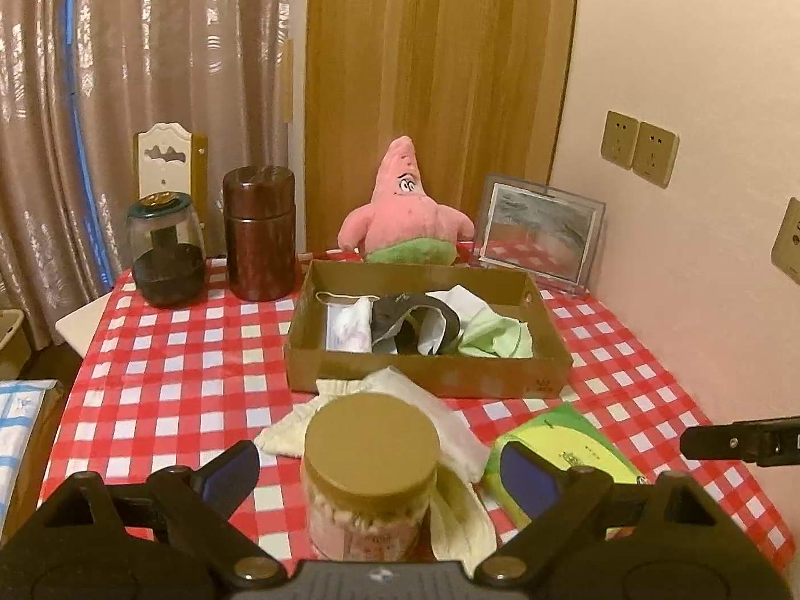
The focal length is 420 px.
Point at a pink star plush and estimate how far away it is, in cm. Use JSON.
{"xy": [405, 211], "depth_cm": 63.0}
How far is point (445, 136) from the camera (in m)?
0.699
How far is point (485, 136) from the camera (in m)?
0.712
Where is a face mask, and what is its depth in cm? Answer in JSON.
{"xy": [346, 324], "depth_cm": 53.0}
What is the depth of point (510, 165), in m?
0.761
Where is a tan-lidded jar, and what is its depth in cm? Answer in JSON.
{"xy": [371, 438], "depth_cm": 28.1}
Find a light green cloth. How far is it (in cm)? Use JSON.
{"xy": [497, 337], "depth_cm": 50.7}
